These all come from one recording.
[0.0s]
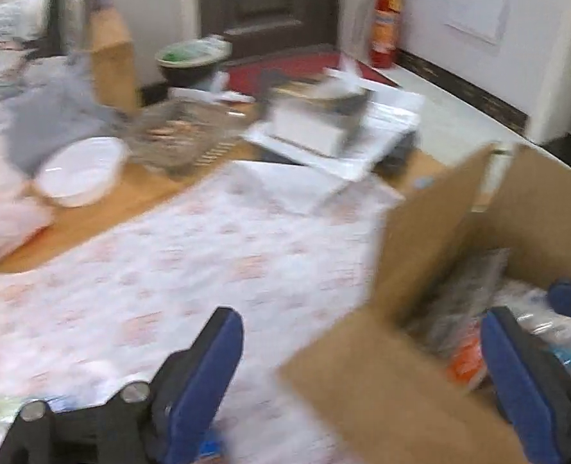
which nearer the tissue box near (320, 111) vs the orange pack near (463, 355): orange pack
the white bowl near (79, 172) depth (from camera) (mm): 520
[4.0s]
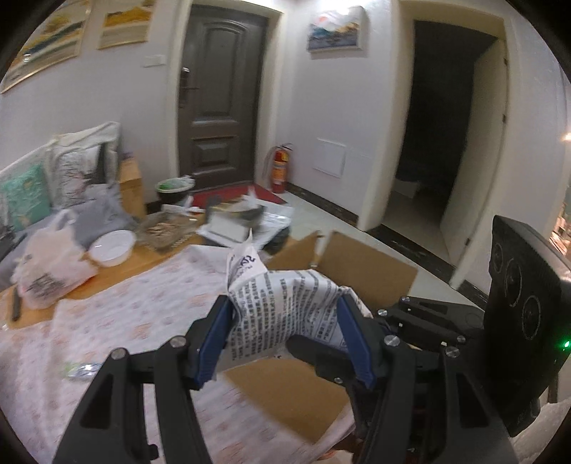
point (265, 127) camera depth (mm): 2009
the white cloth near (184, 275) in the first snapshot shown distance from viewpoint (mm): 413
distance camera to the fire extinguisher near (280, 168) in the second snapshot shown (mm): 2051
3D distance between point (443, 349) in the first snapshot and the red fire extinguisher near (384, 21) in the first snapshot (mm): 1971
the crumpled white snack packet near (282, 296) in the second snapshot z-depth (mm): 113
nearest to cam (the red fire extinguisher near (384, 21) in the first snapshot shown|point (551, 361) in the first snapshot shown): point (551, 361) in the first snapshot shown
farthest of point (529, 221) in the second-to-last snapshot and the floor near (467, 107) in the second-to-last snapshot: floor near (467, 107) in the second-to-last snapshot
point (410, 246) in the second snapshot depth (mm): 1590
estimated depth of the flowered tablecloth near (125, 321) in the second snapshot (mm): 317
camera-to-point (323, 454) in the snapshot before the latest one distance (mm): 272
